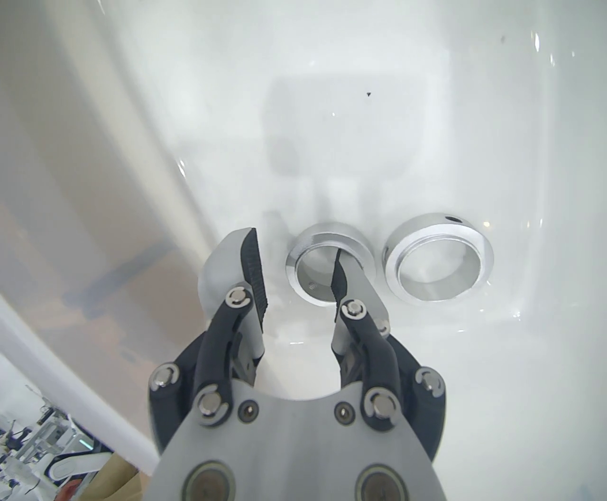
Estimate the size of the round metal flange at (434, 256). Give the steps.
Actual size ≈ 4.9 cm
Edges: (384, 268), (490, 244)
Size in pixels = sqrt((490 - 384)^2 + (268 - 244)^2) = 109 px
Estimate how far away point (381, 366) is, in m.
0.069
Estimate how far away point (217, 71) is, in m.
0.098
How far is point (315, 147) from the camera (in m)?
0.106
